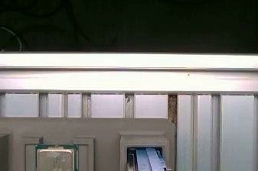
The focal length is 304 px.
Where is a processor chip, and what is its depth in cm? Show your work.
Location: (56, 166)
Opposite edges: (37, 166), (76, 166)
Apparent span = 76 − 37 = 39 px
Physical span ≈ 3.5 cm
Depth = focal length × physical span / apparent span = 304 × 3.5 / 39 = 27.3 cm
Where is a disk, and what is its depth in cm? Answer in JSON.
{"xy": [147, 166], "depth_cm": 18.9}
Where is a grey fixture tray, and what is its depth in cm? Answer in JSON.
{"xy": [105, 137], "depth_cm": 27.1}
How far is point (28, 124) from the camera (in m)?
0.271
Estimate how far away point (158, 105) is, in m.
0.279
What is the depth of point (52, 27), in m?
1.116
